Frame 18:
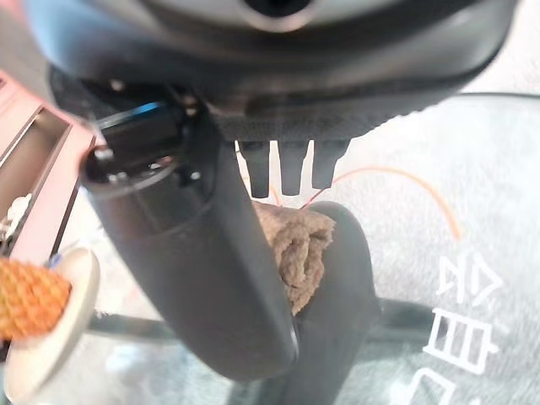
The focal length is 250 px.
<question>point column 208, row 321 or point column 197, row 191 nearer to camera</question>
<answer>point column 197, row 191</answer>
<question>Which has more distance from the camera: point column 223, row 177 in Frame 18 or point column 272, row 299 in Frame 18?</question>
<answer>point column 272, row 299 in Frame 18</answer>
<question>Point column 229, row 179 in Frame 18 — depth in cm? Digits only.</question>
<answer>7.0</answer>
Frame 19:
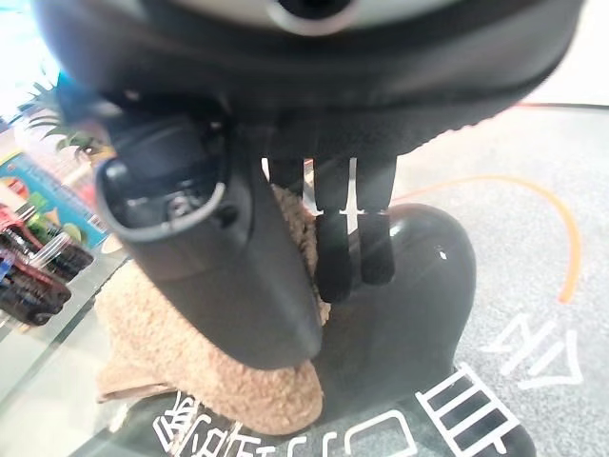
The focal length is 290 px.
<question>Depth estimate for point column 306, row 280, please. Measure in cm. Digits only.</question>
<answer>9.6</answer>
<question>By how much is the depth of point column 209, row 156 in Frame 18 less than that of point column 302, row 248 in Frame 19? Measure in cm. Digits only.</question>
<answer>4.0</answer>
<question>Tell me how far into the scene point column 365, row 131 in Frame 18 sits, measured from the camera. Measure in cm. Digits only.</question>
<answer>6.6</answer>
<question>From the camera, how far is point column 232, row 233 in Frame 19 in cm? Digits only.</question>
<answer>6.3</answer>
